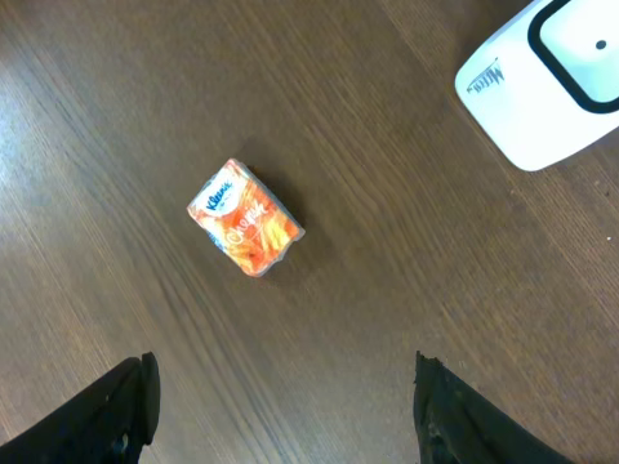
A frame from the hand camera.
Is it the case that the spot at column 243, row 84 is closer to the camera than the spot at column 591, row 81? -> no
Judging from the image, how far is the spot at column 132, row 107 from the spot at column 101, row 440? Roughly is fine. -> 31 centimeters
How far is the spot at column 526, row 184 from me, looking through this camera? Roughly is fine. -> 32 centimeters
